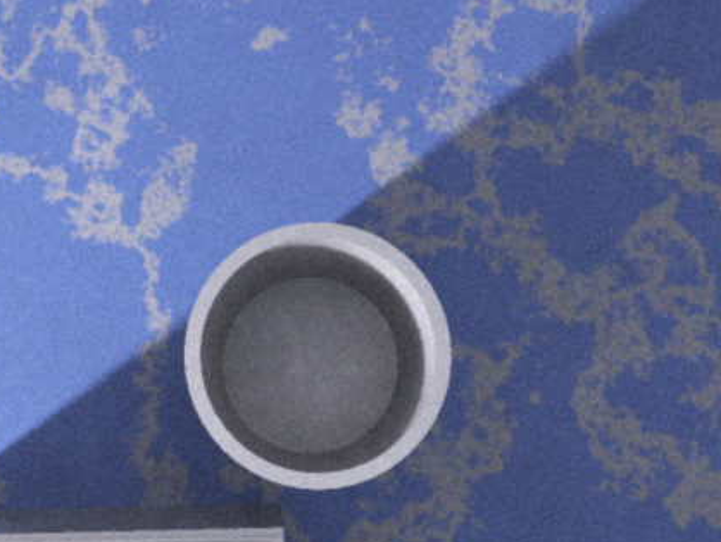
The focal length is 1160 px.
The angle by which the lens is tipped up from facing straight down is 8 deg.
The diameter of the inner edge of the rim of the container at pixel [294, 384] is 68 mm.
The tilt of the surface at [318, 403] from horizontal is 0 deg.
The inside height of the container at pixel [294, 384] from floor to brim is 88 mm.
